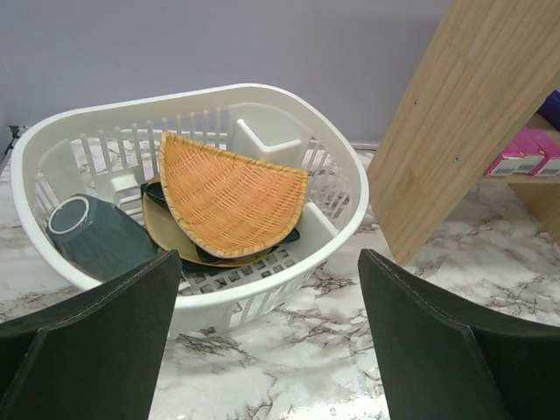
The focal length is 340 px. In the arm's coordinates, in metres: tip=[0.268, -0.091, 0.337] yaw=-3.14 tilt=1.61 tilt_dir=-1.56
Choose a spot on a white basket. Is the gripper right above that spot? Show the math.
White basket: at (332, 149)
Going straight down, the gripper lands: below the picture
Gap right in the picture ≈ 0.118 m
Gap up in the picture ≈ 0.335 m
Picture right, in the arm's axes = (cos(yaw), sin(yaw)) = (cos(-3.14), sin(-3.14)) = (-1.000, -0.002)
Picture up, in the arm's axes = (-sin(yaw), cos(yaw)) = (0.002, -1.000)
Move = gap right × picture right + gap up × picture up = 0.118 × (-1.000, -0.002) + 0.335 × (0.002, -1.000) = (-0.117, -0.335) m
Target = tip + move = (0.268, -0.091) + (-0.117, -0.335) = (0.151, -0.426) m
Length of the move = √((-0.117)² + (-0.335)²) = 0.355 m
Lined up (within 0.02 m)? 0.355 ≥ 0.02, so no
